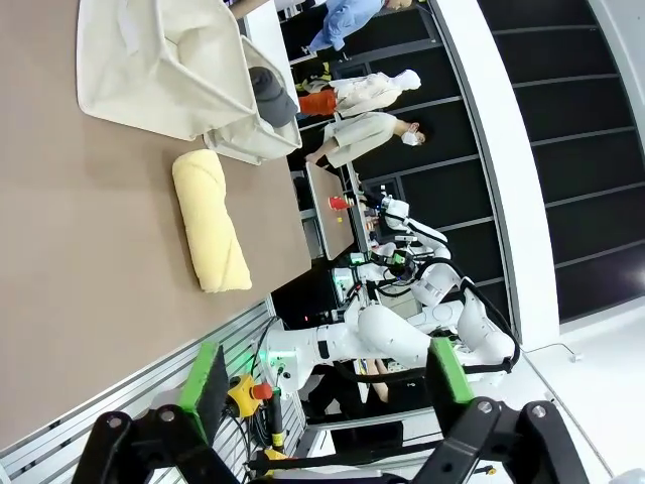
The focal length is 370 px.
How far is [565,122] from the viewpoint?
13.238ft

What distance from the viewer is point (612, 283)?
3.89 m

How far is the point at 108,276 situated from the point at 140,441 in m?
0.33

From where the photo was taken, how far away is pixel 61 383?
258 mm

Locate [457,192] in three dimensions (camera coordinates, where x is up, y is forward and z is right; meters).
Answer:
(0.728, 4.521, 1.766)

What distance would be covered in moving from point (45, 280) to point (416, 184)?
472.4cm

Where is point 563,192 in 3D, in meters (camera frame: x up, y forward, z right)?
(0.739, 4.070, 3.208)

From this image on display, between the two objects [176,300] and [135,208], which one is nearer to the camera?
[135,208]

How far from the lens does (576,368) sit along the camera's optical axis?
3.17 meters

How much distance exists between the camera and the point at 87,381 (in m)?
0.29

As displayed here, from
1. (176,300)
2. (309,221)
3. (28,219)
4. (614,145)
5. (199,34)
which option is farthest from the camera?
(614,145)

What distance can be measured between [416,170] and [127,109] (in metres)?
4.58

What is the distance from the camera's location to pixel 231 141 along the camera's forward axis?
0.67m

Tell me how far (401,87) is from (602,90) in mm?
3510

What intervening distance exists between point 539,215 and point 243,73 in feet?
15.13

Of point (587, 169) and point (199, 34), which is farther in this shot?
point (587, 169)

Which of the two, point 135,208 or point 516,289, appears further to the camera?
point 516,289

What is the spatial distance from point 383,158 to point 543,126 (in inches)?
90.97

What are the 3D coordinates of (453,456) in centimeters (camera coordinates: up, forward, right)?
(-5.0, 7.4, 3.1)

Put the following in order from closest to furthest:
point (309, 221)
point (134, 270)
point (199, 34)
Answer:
point (134, 270) < point (199, 34) < point (309, 221)

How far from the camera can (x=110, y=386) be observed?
316mm

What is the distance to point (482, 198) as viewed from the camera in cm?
442.8

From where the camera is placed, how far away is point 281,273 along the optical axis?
91.9cm
